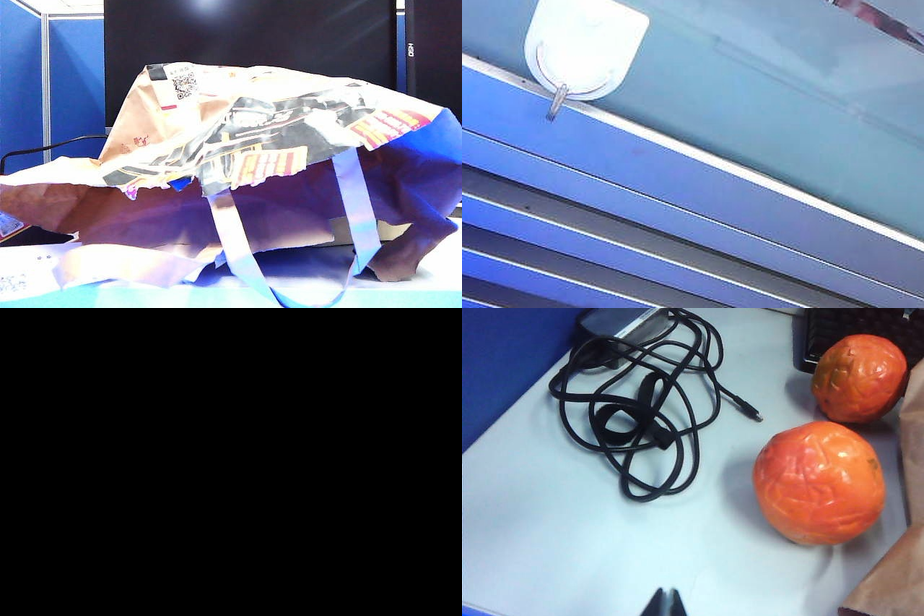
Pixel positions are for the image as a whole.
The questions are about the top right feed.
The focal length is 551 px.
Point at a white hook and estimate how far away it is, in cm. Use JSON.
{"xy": [582, 44], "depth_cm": 31.6}
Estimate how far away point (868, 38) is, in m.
0.342
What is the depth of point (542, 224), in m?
0.350
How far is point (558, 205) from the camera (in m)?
0.362
